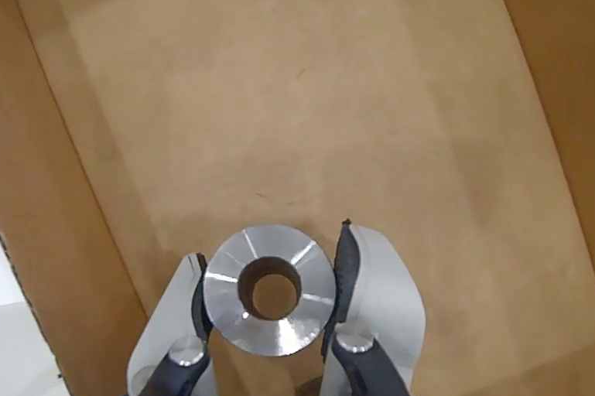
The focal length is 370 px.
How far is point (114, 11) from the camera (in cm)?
16.3
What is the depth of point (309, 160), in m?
0.164
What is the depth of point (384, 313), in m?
0.098
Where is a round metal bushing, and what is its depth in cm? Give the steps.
Pixel: (257, 257)
Edge pixels: (203, 290), (334, 290)
Size in the image = 334 − 203 = 131 px
Actual size ≈ 3.8 cm
Depth = focal length × actual size / size in the image = 370 × 3.8 / 131 = 10.7 cm
